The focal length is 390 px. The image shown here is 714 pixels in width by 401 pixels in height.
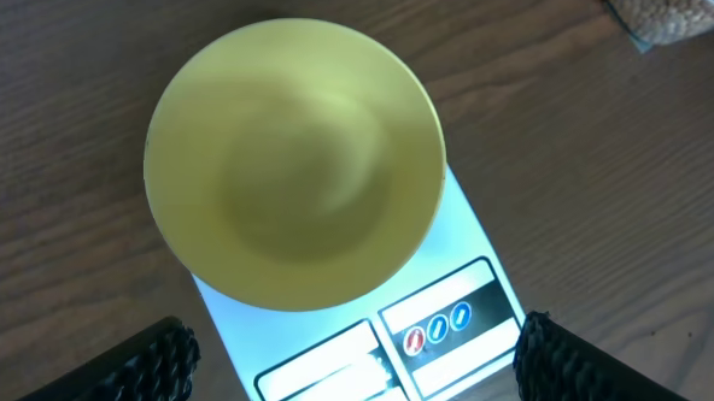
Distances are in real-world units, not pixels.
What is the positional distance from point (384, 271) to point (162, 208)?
89mm

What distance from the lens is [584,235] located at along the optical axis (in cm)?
24.3

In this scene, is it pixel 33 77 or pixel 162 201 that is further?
pixel 33 77

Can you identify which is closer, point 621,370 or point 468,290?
point 621,370

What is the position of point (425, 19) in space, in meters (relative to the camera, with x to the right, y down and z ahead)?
(0.045, -0.120, 0.260)

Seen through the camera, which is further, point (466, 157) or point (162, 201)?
point (466, 157)

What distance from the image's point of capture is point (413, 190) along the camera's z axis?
0.176 metres

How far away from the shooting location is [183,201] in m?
0.164

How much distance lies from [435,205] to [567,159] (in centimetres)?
14.4

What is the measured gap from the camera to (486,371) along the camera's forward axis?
8.39 inches

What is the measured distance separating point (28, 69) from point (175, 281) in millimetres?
161

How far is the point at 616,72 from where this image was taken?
10.30 inches

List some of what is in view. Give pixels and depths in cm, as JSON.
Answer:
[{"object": "scale", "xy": [452, 336], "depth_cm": 21.1}, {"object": "bowl", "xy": [293, 178], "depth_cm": 19.6}]

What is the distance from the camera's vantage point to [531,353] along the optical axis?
0.091 meters

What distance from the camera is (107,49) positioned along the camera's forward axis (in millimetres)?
245

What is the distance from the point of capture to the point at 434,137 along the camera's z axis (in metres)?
0.160

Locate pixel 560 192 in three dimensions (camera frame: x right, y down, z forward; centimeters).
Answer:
(12.8, -0.5, 24.6)

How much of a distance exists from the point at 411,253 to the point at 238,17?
198mm
